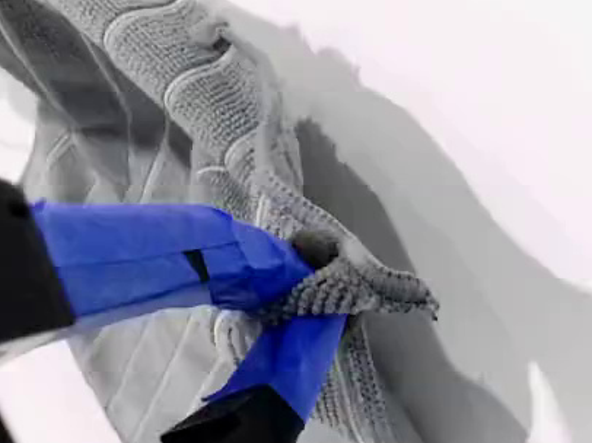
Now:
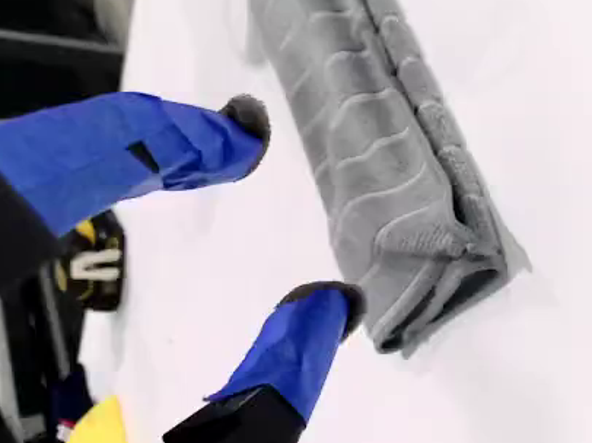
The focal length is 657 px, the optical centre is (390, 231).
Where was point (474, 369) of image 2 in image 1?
out of view
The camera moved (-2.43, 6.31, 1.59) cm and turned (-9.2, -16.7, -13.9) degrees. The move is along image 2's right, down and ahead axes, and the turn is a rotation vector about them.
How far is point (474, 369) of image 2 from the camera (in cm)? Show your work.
Same point in image 1: out of view, so can't triangulate
Estimated depth ≈ 28.5 cm
